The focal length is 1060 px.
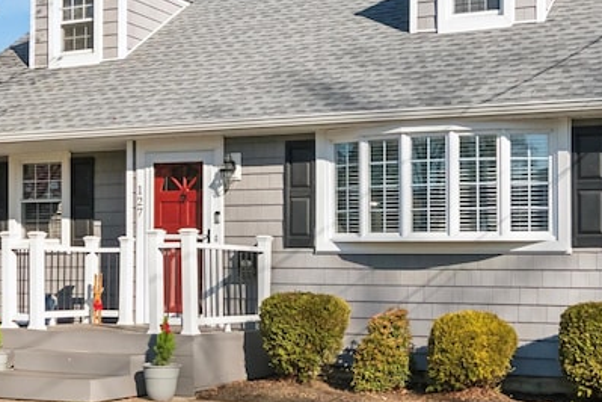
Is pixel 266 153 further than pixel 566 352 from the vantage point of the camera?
Yes

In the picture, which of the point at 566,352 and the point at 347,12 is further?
the point at 347,12

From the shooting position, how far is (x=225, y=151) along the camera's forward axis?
40.2ft

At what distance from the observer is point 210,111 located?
12012 millimetres

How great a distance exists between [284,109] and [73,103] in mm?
3168

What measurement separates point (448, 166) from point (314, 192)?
5.50 ft

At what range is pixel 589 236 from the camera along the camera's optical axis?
34.1 ft

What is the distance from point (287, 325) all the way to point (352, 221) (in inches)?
54.7

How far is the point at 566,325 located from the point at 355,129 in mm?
3120

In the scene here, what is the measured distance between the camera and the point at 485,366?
1003 centimetres

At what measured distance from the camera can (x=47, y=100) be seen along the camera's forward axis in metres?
13.6

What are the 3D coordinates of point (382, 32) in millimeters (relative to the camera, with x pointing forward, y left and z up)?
(12791, -987, 2037)

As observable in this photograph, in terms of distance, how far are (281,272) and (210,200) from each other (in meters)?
1.23

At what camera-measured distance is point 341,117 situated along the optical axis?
11.1 meters

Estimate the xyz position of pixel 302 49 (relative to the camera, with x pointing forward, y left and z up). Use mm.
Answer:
(12971, -18, 1861)

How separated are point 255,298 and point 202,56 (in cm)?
339

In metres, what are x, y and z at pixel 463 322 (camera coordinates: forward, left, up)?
(10.15, -1.56, -1.16)

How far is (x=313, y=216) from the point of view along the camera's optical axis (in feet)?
38.5

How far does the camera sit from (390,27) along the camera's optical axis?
12.8m

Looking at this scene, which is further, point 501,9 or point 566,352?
point 501,9

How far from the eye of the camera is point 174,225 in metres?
12.7
